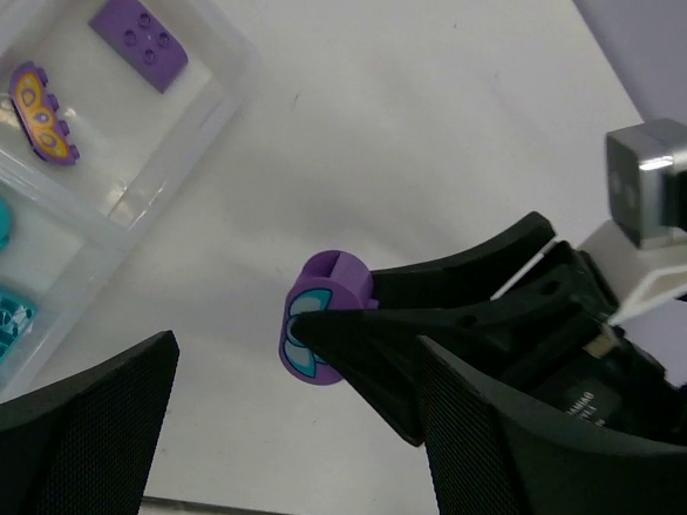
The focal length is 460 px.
Where does the purple brick at column 126, row 24 sit, left or right, with respect to the gripper?

left

How far forward must the end effector still travel before its fingertips draw even with the purple brick at column 126, row 24?

about 24.8 centimeters

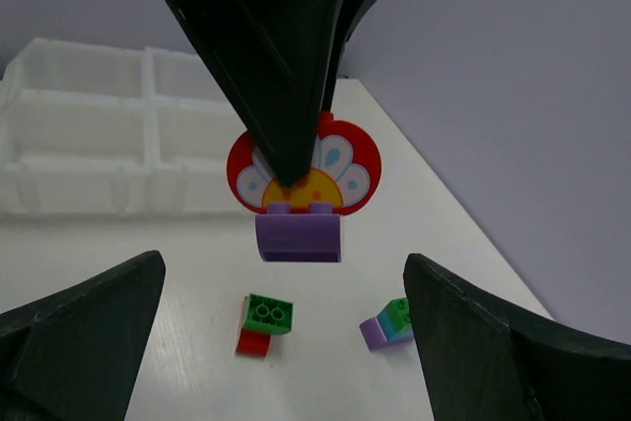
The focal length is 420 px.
Where does the small green plastic brick at column 268, row 314 sit, left or right, with respect to the gripper?

left

How far forward must the end effector still travel before its fingertips draw even with the small green plastic brick at column 268, row 314?

about 10.8 centimeters

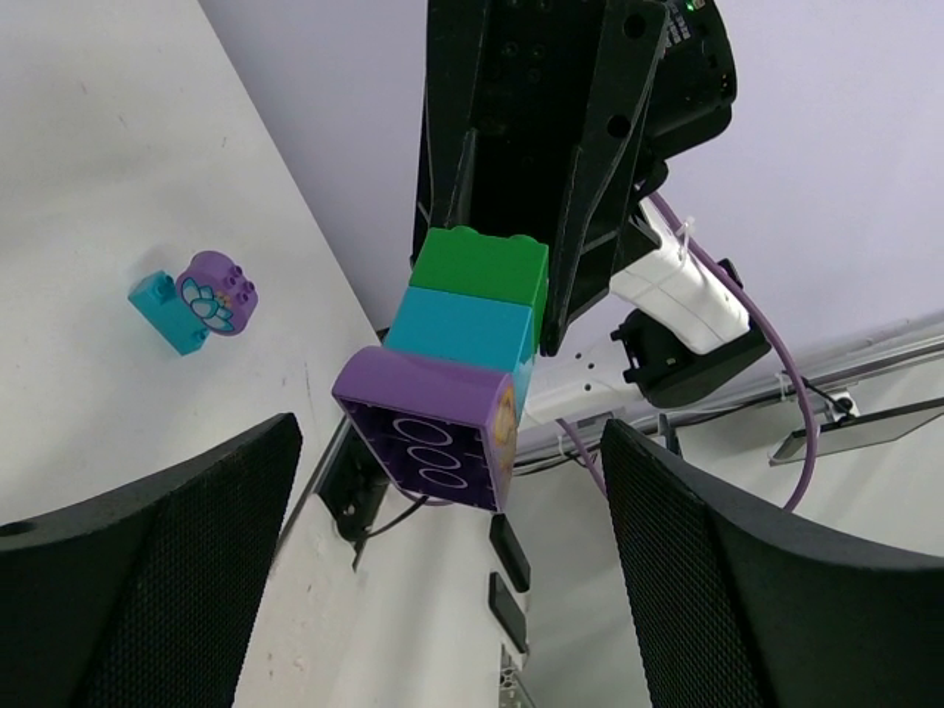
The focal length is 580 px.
How far forward must the end effector still travel before its fingertips draw even with the green brick at column 460, row 261?

about 2.6 centimeters

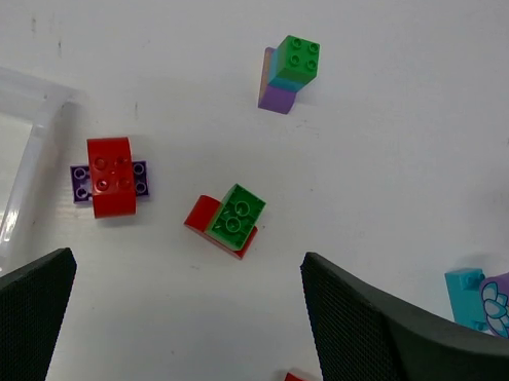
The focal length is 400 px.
How far forward must the end effector still travel before its fingertips draw even with the green lego at column 234, row 220?

about 12.9 centimeters

